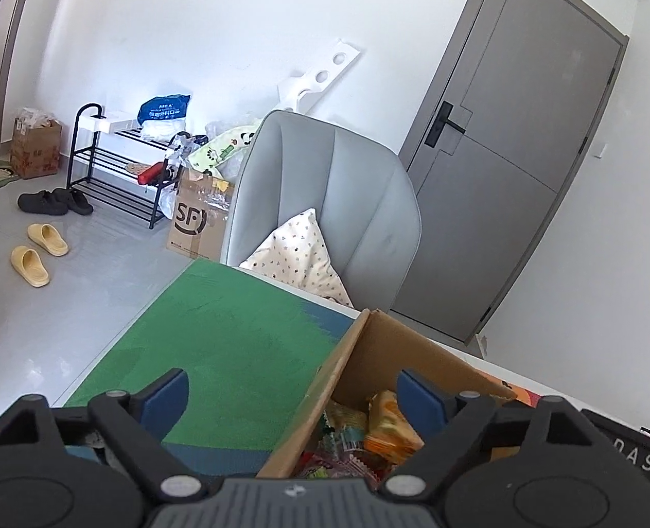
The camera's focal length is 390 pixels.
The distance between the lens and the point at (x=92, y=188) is 183.7 centimeters.
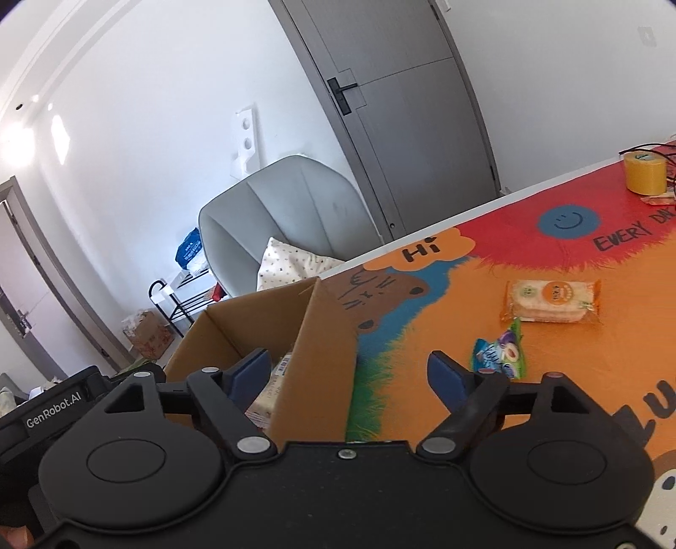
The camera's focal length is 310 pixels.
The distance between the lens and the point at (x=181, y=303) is 217.9 centimeters.
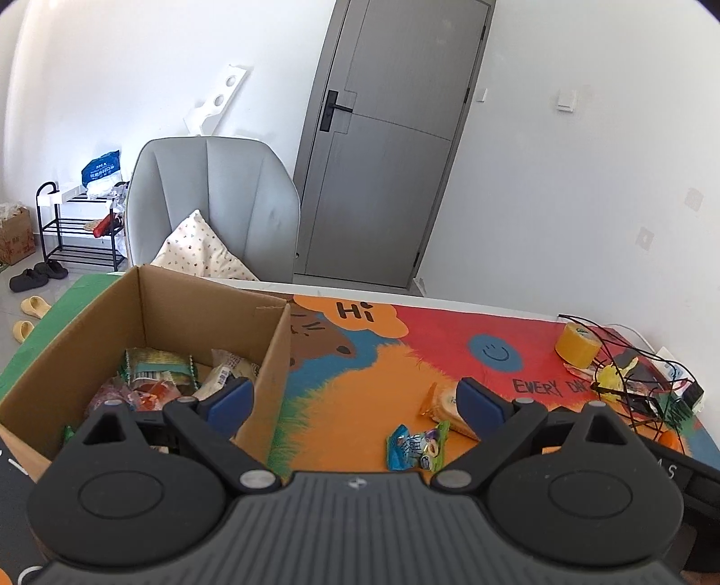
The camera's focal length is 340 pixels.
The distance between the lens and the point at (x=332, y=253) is 199.5 centimeters.
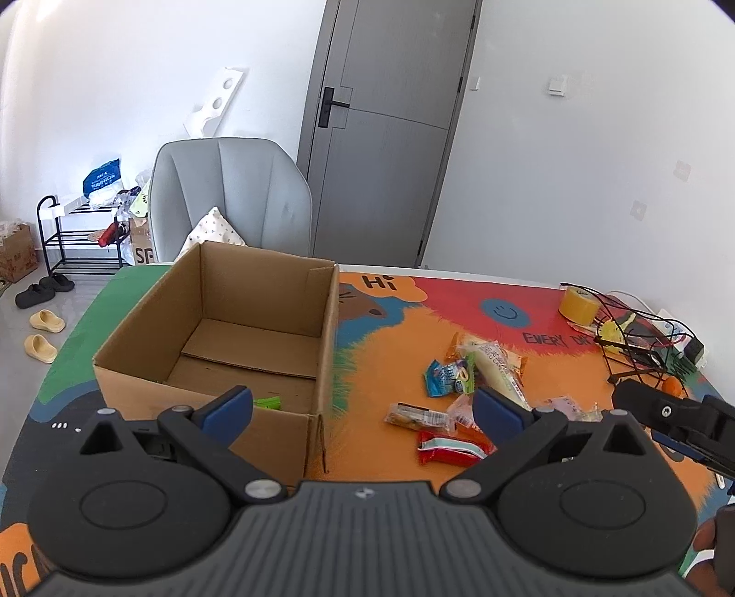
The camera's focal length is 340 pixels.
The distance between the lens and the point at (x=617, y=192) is 78.9 centimeters.
